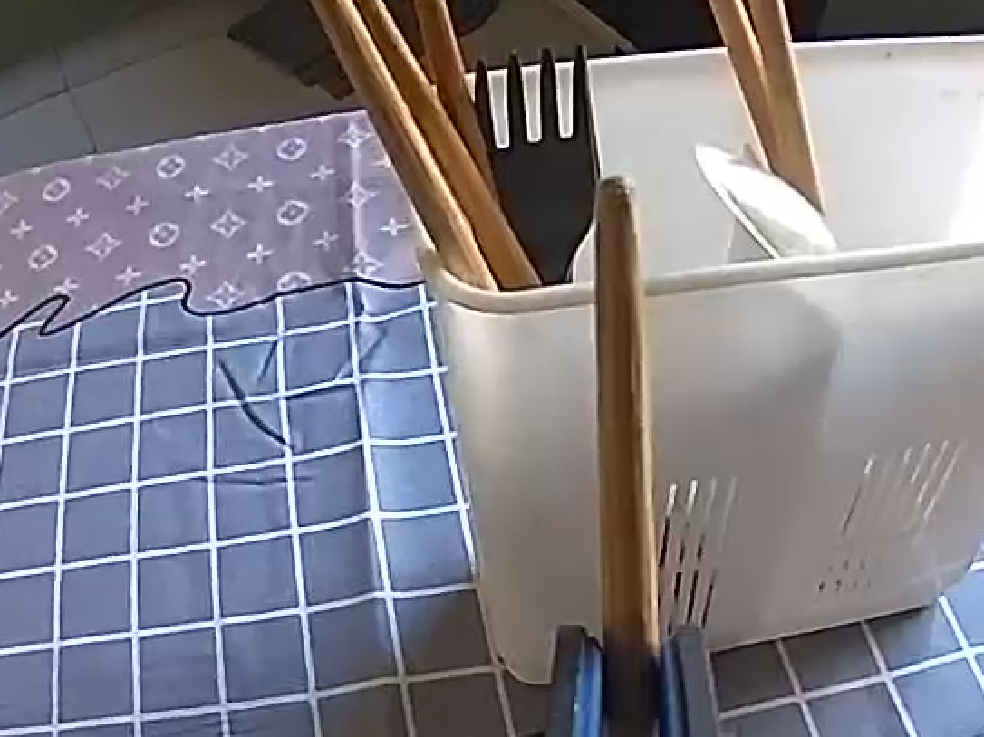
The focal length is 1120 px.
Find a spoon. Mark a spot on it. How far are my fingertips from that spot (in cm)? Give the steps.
Where the fingertips would meet: pixel (621, 682), depth ≈ 13.1 cm
Spoon: pixel (789, 230), depth ≈ 19.0 cm
Ahead = object depth − fingertip depth = 19.0 − 13.1 = 5.9 cm
Right of the fingertips ≈ 2.9 cm
Down from the fingertips ≈ -6.3 cm
Straight-line distance = √(ahead² + right² + down²) = √(5.9² + 2.9² + (-6.3)²) = 9.1 cm
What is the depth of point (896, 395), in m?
0.218
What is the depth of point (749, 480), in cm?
23.1
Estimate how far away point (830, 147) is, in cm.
24.0
